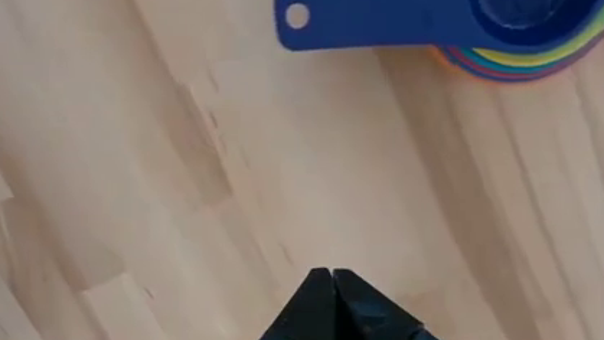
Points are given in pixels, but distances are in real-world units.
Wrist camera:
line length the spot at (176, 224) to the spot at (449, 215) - 7 in
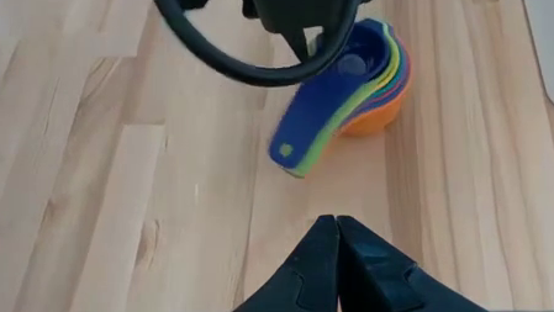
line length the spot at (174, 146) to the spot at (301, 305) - 13 in
